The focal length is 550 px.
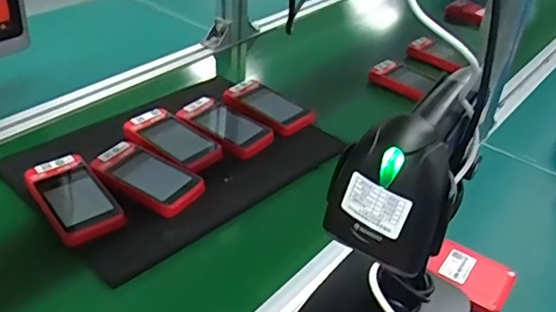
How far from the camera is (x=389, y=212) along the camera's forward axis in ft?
1.019

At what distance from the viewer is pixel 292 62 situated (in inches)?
39.91

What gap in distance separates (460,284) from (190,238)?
0.892ft

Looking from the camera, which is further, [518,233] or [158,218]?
[518,233]

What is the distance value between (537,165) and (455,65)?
254 millimetres

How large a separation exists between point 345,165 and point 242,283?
0.502 m

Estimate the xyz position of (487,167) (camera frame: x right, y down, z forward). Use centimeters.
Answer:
(26.1, 1.4, 68.4)

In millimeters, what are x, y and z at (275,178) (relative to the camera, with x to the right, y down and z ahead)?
(-3, 27, 663)

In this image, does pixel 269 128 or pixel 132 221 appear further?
pixel 269 128

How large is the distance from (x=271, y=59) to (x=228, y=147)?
1.410ft

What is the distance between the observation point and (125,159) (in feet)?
2.051

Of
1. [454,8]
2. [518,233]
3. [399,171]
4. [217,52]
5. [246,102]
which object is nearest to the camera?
[399,171]

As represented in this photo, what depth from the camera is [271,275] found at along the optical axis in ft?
2.537

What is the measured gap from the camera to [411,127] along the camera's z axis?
0.310m

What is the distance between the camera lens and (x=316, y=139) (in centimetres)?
71.7

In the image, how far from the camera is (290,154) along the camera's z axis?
0.690 meters

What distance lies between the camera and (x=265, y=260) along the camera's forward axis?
0.771 metres

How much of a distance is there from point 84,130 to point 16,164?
0.563ft

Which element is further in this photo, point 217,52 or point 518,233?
point 217,52

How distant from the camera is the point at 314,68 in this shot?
0.993 metres

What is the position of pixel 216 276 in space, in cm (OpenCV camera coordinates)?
(-9.0, 17.7, 80.2)

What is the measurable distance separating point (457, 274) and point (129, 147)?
0.381 m

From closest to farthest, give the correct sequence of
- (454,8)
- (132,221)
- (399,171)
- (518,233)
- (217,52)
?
(399,171) → (132,221) → (518,233) → (217,52) → (454,8)
